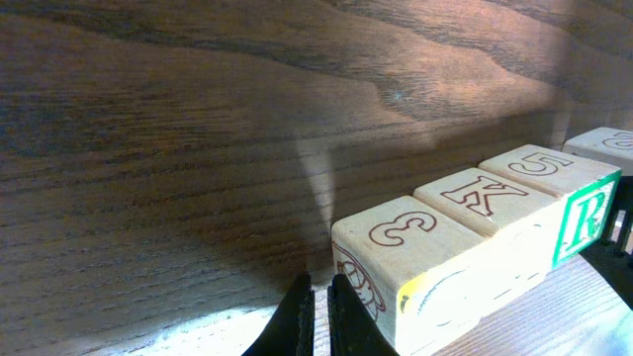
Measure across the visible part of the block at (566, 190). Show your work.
Actual span ≈ 3.8 cm
Edge pixels: (533, 145), (599, 235)
Span in the image = sqrt((599 - 533)^2 + (235 - 145)^2) = 112 px
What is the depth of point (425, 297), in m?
0.074
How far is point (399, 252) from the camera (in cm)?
7.9
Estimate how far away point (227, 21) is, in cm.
6.4
